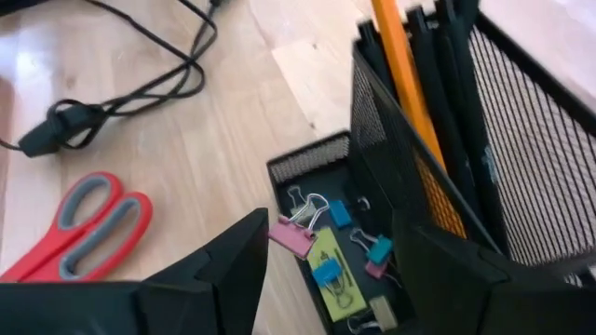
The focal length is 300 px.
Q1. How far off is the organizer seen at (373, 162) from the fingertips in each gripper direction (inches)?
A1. right: 1.0, up: 0.2 and forward: 1.8

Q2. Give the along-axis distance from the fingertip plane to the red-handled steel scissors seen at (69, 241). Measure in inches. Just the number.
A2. 2.8

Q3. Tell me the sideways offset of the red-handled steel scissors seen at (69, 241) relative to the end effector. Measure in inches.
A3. left: 6.4

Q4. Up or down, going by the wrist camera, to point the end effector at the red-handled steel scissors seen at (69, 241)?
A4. down

